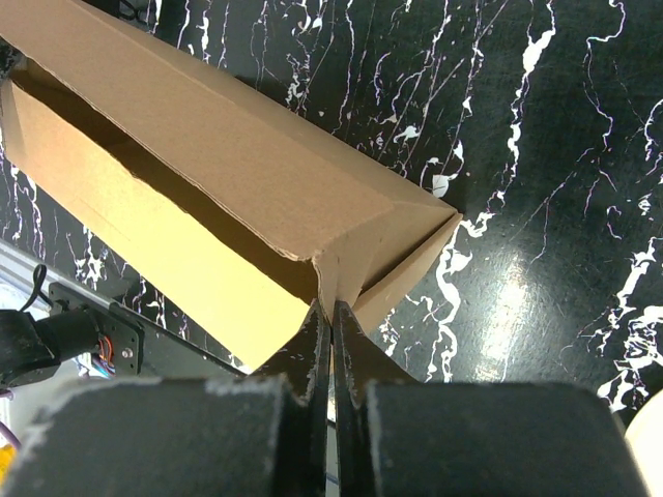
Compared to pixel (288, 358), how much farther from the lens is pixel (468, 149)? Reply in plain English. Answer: 216 millimeters, approximately.
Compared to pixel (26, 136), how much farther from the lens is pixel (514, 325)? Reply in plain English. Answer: 64 millimeters, approximately.
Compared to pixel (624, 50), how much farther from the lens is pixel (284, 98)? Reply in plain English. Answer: 116 millimeters, approximately.
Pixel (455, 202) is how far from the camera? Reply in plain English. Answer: The depth is 317 millimeters.
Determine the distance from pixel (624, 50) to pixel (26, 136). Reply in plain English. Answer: approx 377 millimeters
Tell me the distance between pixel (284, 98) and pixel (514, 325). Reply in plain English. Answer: Approximately 275 millimeters.
